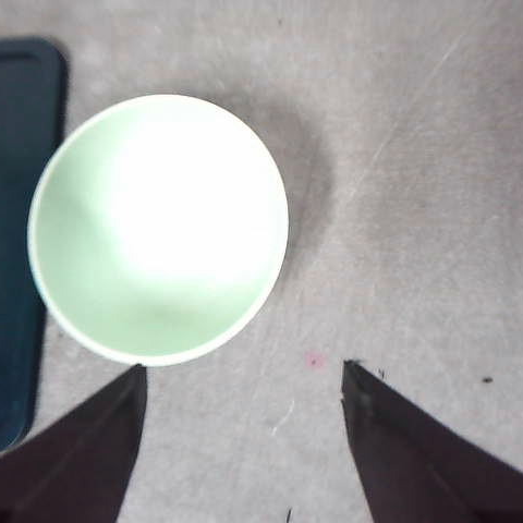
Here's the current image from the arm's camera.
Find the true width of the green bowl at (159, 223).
I'd say 137 mm.
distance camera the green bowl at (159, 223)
Its depth is about 308 mm.
